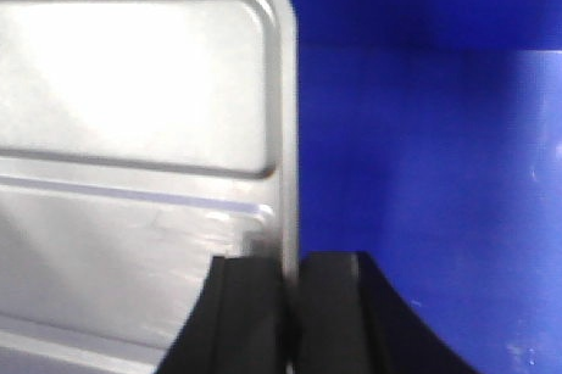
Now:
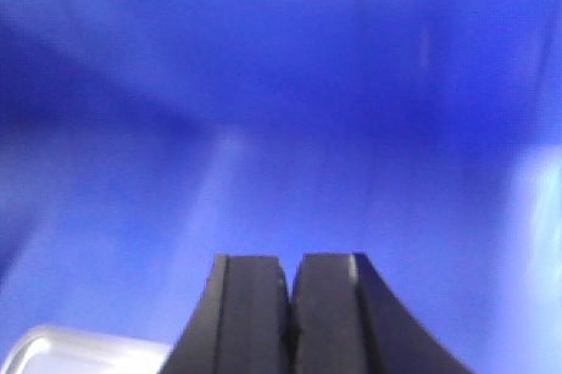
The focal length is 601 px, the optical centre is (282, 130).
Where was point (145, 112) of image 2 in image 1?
hidden
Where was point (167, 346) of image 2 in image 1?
[146, 269]
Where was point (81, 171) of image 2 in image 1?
hidden
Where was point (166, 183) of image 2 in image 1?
hidden
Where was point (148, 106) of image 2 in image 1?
hidden
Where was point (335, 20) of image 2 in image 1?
out of view
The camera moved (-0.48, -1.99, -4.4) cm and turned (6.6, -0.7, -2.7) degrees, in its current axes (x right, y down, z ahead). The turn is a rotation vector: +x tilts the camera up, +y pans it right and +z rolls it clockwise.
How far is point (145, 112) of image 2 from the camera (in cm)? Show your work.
Match in image 1: hidden, so can't triangulate
Estimated depth ~ 44.0 cm
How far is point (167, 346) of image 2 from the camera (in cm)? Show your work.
Match in image 1: (146, 269)
Lens distortion: small
With the camera's turn undone = (146, 269) rotated by (-6.6, 0.7, 2.7) degrees = (141, 337)
Shift in x = 141 - 167 = -26 px
Pixels from centre = 141 - 282 = -141 px
Depth = (focal length * move right - pixels from centre * move ahead) / shift = (601 * (-0.48) - (-141) * (-4.4)) / (-26) = (-288.48 - 620.4) / (-26) = -908.88 / (-26) = 35.0 cm
